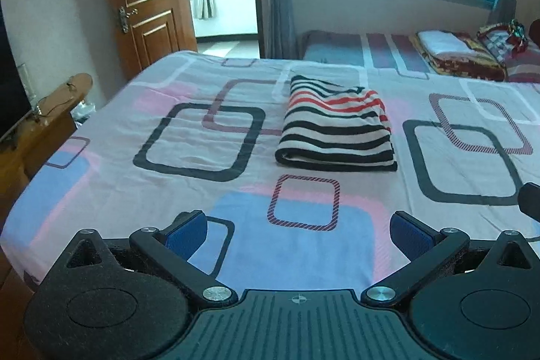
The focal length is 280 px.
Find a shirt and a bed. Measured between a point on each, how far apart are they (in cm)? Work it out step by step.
Shirt: pixel (337, 131), depth ≈ 55.7 cm
Bed: pixel (112, 127), depth ≈ 59.1 cm
Difference across the image ≈ 54.8 cm
Depth difference = 59.1 − 55.7 = 3.4 cm
Straight-line distance = √(difference across the image² + depth difference²) = √(54.8² + 3.4²) = 54.9 cm
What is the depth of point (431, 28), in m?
2.01
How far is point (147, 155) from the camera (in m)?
0.53
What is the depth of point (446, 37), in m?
1.66
